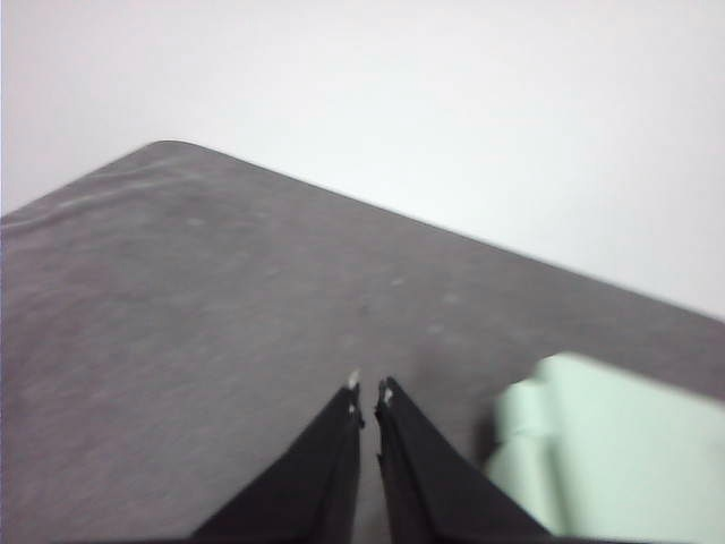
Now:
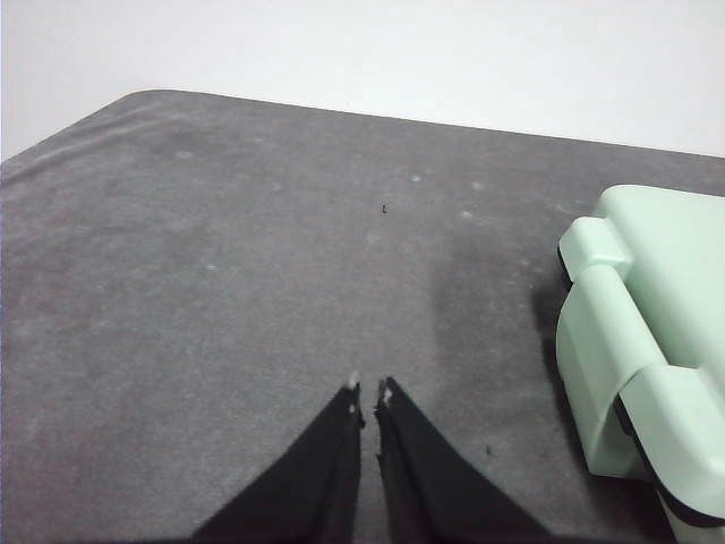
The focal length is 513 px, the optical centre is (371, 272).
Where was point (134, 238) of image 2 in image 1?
[138, 307]
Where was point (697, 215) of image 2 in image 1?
[615, 398]
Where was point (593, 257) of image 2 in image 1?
[522, 426]
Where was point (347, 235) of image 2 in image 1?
[326, 334]
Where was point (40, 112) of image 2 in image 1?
[64, 137]
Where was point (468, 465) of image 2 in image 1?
on the gripper
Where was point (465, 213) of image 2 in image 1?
[433, 327]
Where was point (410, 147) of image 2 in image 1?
[398, 247]
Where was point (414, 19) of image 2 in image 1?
[423, 135]
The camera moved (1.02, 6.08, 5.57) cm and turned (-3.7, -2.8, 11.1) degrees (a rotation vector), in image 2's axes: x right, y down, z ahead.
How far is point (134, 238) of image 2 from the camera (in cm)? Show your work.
In image 1: (138, 307)
Lens distortion: small
Corrected for the turn = (138, 307) rotated by (3.7, 2.8, -11.1) degrees = (176, 314)
Parallax in y = 314 - 238 = 76 px
Pixels from centre = 314 - 272 = 42 px
Depth = (focal length × move down - pixels from centre × move ahead) / parallax = (513 × 6.08 - 42 × 5.57) / 76 = (3119.04 - 233.94) / 76 = 2885.1 / 76 = 38.0 cm
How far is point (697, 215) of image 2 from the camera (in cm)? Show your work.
In image 1: (615, 398)
Lens distortion: small
Corrected for the turn = (615, 398) rotated by (3.7, 2.8, -11.1) degrees = (661, 314)
Parallax in y = 314 - 215 = 99 px
Pixels from centre = 314 - 272 = 42 px
Depth = (focal length × move down - pixels from centre × move ahead) / parallax = (513 × 6.08 - 42 × 5.57) / 99 = (3119.04 - 233.94) / 99 = 2885.1 / 99 = 29.1 cm
